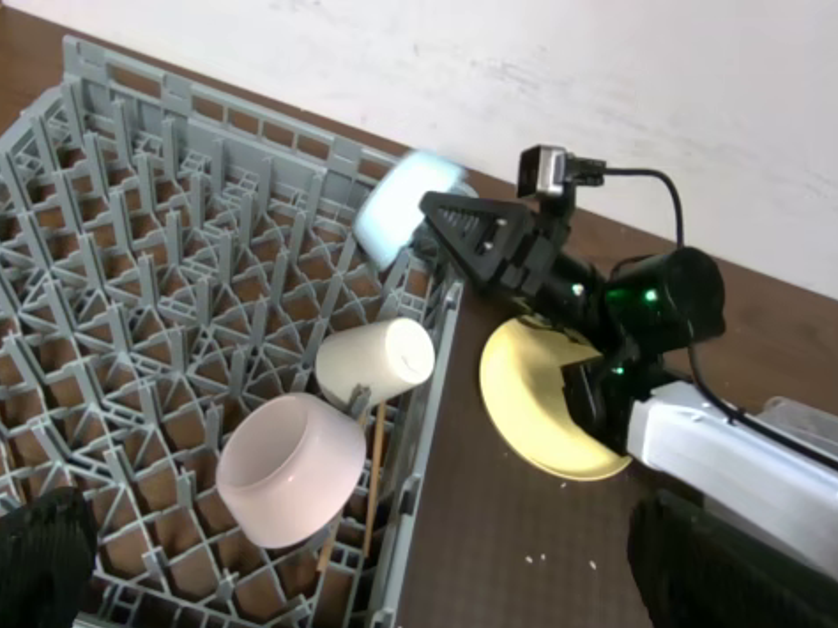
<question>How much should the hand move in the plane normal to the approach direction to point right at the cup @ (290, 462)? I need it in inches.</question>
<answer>left by 1.7 inches, down by 7.5 inches</answer>
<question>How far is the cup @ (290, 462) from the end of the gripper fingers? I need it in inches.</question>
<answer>12.2 inches</answer>
